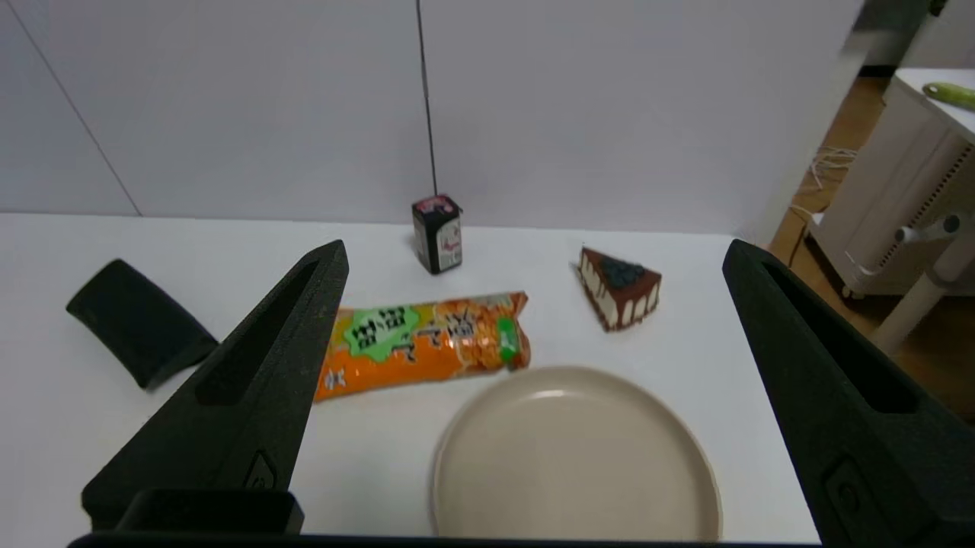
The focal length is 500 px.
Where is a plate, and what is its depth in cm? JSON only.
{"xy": [570, 463], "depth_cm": 40.4}
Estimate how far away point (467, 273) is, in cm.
58.1
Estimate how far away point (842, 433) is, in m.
0.08
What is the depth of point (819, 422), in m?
0.09
